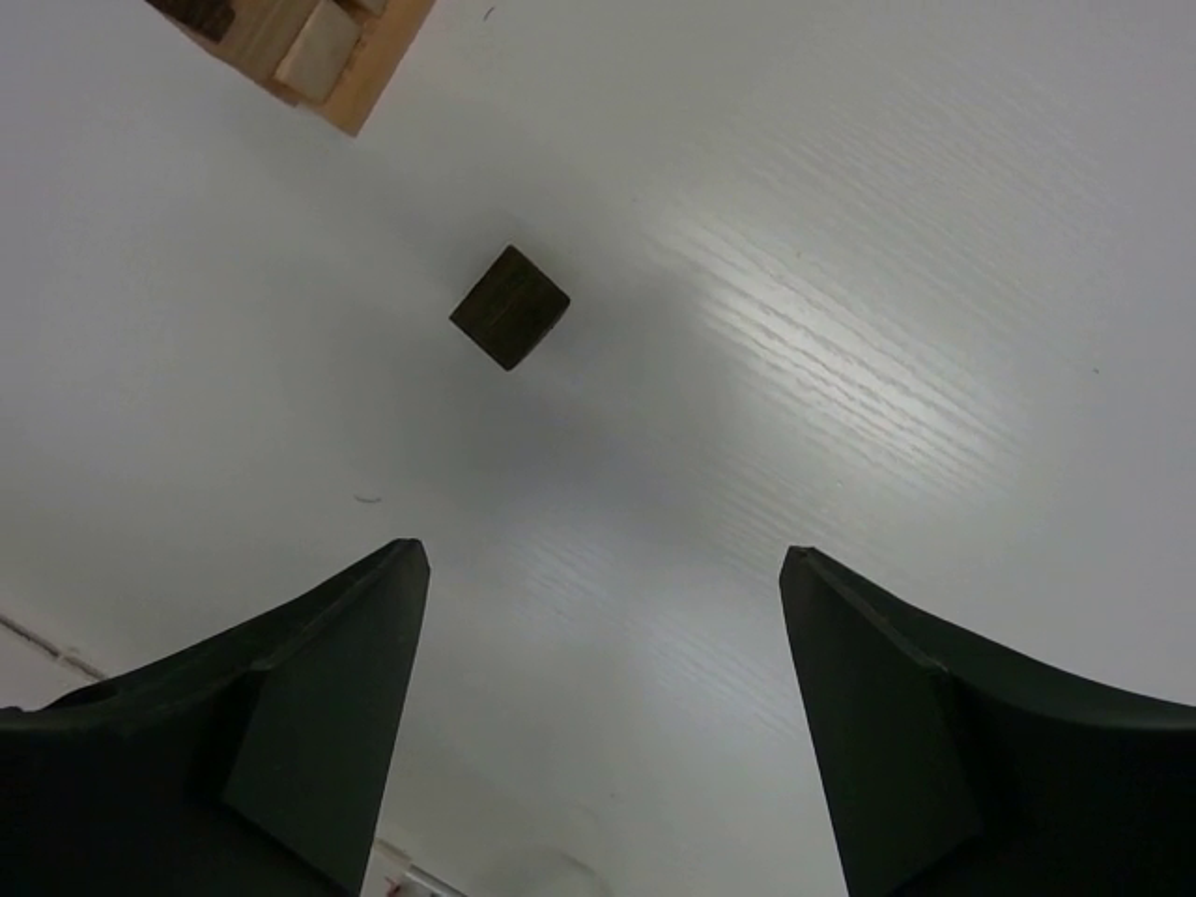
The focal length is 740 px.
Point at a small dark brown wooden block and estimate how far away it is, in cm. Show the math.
Pixel: (509, 313)
Endpoints: (479, 344), (543, 273)
Apparent size = √((543 − 479)² + (344 − 273)²) = 96 px
True size ≈ 3.4 cm
Distance from the camera = focal length × true size ÷ apparent size = 740 × 3.4 ÷ 96 = 26.2 cm
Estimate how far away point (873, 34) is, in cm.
25.2
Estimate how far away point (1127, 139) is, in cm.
25.2
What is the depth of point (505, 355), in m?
0.267
